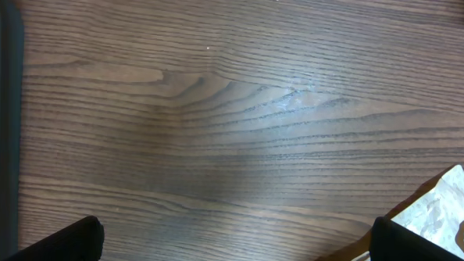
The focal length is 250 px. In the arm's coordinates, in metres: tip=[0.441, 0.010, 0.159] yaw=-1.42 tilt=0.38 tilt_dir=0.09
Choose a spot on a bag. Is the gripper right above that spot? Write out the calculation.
Bag: pixel (451, 211)
Spot straight below the gripper: (227, 162)
Error right in the image: about 0.240 m
Error up in the image: about -0.053 m
Image right, in the arm's axes = (cos(yaw), sin(yaw)) = (cos(-1.42), sin(-1.42)) = (0.150, -0.989)
Image up, in the arm's axes = (-sin(yaw), cos(yaw)) = (0.989, 0.150)
Move = error right * image right + error up * image up = 0.240 * (0.150, -0.989) + (-0.053) * (0.989, 0.150) = (-0.016, -0.245) m
Goal = tip + move = (0.441, 0.010) + (-0.016, -0.245) = (0.425, -0.235) m
Length of the move = sqrt((-0.016)^2 + (-0.245)^2) = 0.246 m
Lined up (within 0.02 m)? 0.246 >= 0.02, so no
